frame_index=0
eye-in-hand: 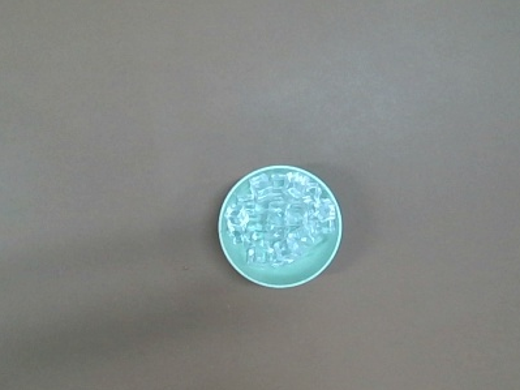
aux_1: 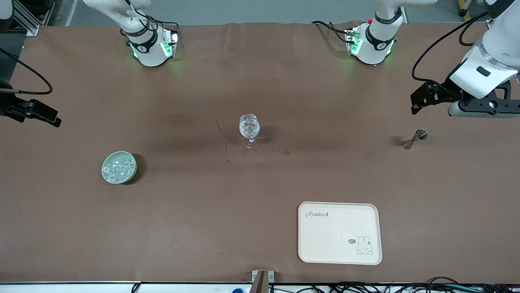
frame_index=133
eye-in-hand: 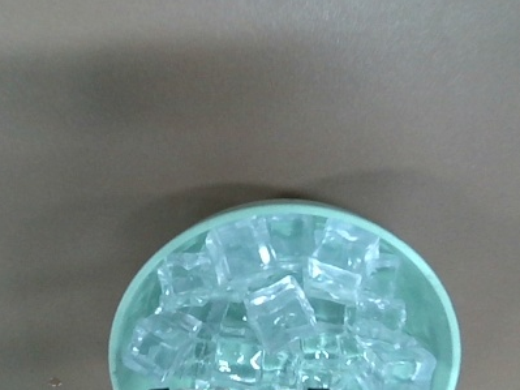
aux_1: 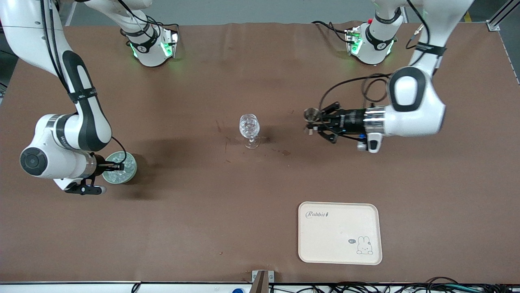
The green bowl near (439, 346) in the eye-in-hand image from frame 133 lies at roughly 188mm from the camera.
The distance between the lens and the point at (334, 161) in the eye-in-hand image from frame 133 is 219mm.
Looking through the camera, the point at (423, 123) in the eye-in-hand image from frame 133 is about 214mm away.
